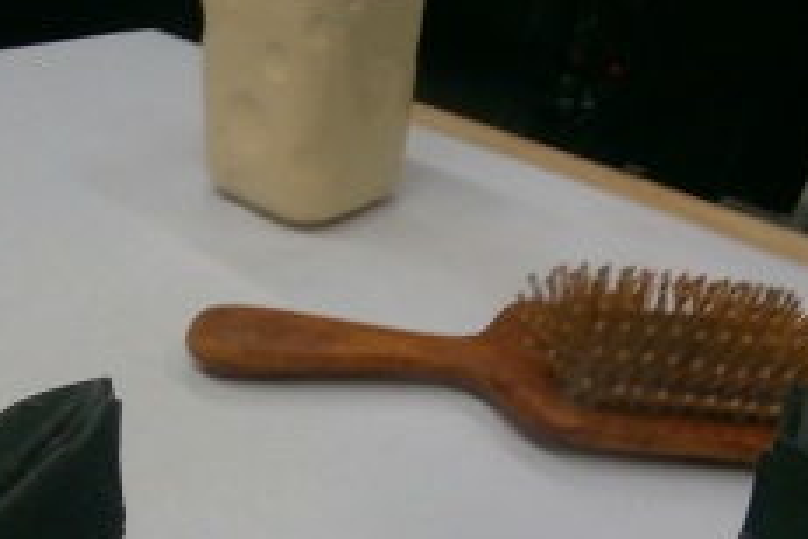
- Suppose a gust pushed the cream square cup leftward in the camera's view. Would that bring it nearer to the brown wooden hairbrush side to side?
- No.
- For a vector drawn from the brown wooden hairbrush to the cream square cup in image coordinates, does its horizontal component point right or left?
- Left.
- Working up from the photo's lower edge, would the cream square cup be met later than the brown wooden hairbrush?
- Yes.
